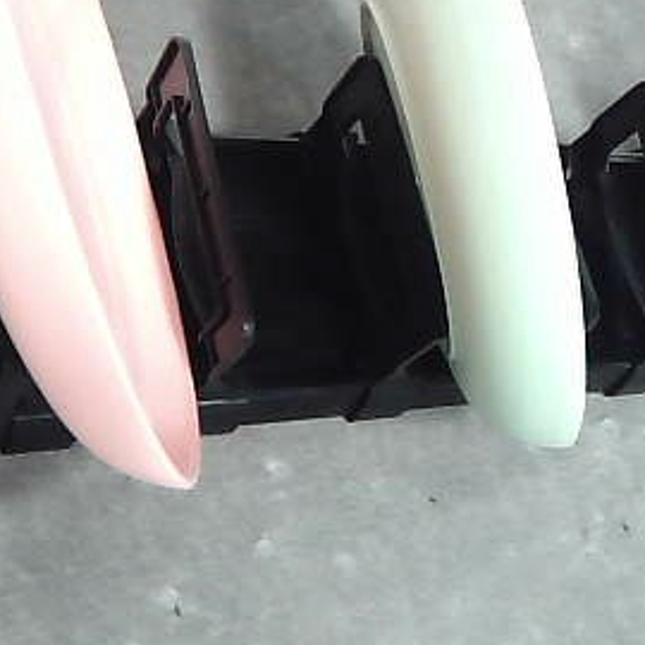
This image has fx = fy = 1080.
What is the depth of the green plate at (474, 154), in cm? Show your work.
Real span ≈ 4.2 cm
Edge pixels: (416, 182), (557, 146)
Apparent span = √((557 − 416)² + (182 − 146)²) = 146 px
Depth = focal length × real span / apparent span = 1080 × 4.2 / 146 = 31.1 cm
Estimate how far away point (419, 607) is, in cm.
41.3
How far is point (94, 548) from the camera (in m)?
0.366
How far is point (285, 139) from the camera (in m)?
0.429
